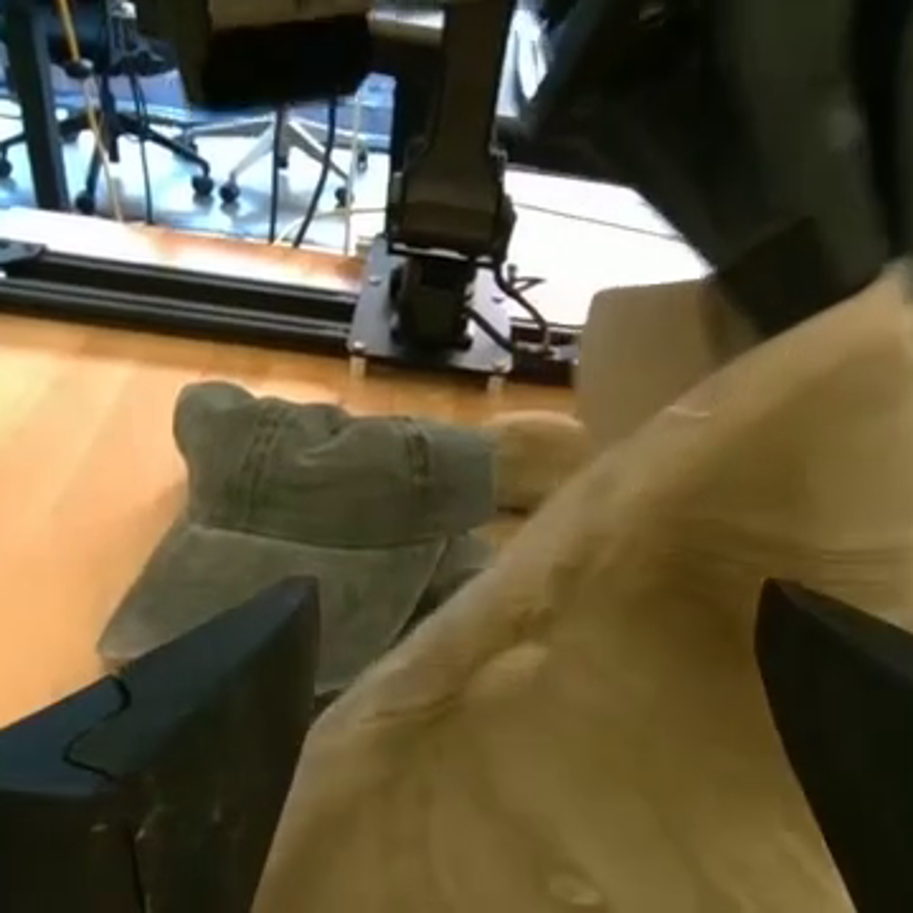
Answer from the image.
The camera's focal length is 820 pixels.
| the grey denim hat camera range | 406 mm. |
| the grey denim hat lateral side | Left. |
